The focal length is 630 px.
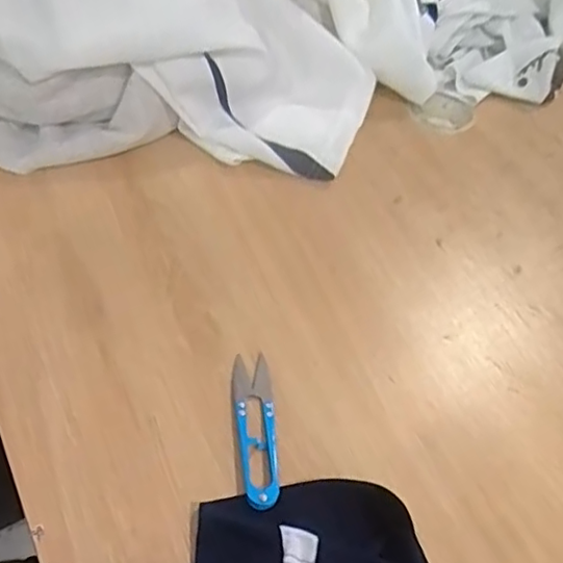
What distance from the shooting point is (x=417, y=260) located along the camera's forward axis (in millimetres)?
564

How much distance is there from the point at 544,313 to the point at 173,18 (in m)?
0.404

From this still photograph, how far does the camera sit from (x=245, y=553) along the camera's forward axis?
0.387 m

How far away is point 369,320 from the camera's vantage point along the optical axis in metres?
0.520

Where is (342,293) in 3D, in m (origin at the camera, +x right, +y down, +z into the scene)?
(0.047, 0.014, 0.531)

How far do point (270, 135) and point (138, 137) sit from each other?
12.4 cm

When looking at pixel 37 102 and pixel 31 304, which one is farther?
pixel 37 102

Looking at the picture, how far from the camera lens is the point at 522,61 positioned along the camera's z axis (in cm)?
70.9

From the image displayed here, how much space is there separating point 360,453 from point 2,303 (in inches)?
11.74

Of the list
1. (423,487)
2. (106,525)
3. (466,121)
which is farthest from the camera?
(466,121)

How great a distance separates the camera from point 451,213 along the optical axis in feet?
1.981

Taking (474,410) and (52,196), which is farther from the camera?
(52,196)

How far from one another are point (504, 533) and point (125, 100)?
18.58 inches

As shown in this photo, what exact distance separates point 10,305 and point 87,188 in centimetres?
14.1

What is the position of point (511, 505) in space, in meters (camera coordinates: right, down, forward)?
(0.156, 0.158, 0.444)

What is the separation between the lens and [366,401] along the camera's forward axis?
47.6 centimetres

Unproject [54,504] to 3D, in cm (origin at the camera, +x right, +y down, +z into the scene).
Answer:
(-15.3, 15.0, 39.4)

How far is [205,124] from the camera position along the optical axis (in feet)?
2.007

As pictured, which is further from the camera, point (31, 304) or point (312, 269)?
point (312, 269)

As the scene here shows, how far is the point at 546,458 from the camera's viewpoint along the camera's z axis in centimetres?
46.8

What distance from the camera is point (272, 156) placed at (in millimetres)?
608

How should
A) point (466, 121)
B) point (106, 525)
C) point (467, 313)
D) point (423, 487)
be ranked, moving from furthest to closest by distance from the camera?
point (466, 121)
point (467, 313)
point (423, 487)
point (106, 525)

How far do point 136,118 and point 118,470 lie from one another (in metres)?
0.329
